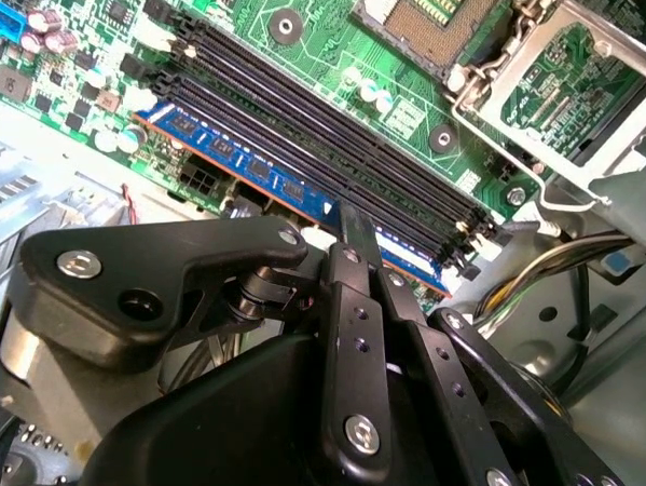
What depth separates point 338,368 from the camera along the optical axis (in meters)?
0.074

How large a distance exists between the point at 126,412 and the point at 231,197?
119mm

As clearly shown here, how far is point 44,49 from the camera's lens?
0.498 ft

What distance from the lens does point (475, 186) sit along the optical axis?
18.4 centimetres

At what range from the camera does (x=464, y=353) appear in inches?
4.26

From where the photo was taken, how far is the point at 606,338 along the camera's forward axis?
238 mm

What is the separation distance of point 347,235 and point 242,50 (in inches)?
2.97

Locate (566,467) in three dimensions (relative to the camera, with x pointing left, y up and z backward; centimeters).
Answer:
(-4.6, -4.2, -7.9)

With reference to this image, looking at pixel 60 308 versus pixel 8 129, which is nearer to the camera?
pixel 60 308

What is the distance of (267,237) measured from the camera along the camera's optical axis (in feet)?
0.363

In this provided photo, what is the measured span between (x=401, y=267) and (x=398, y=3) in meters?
0.101

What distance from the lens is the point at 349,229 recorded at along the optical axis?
15.1cm

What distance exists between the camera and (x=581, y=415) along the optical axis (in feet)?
0.777

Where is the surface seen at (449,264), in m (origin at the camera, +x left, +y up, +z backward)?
(-0.057, -0.010, -0.194)

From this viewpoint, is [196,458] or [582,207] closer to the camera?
[196,458]

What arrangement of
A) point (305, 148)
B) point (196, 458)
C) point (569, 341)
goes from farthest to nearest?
point (569, 341) → point (305, 148) → point (196, 458)

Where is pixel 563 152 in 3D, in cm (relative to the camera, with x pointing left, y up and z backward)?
(-10.1, 3.8, -17.6)

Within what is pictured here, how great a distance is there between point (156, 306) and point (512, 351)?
223mm

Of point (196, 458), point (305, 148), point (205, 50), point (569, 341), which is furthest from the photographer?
point (569, 341)

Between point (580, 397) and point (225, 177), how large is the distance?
0.742 feet

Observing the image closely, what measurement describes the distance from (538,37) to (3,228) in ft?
0.646

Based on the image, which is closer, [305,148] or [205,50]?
[205,50]

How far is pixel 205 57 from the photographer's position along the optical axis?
151 mm
